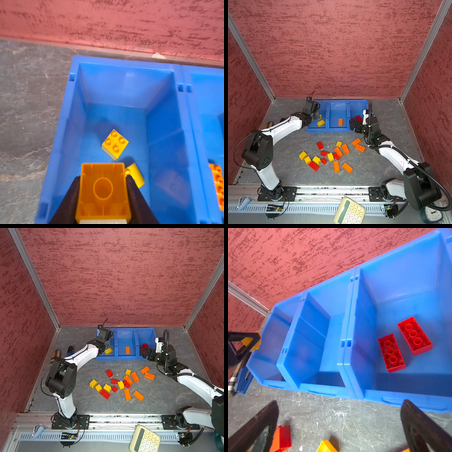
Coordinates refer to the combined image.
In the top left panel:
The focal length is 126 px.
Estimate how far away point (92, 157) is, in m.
0.233
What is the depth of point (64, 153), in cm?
14.1
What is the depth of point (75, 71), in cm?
16.9
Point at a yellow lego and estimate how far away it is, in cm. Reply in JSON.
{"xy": [102, 201], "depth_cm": 7.6}
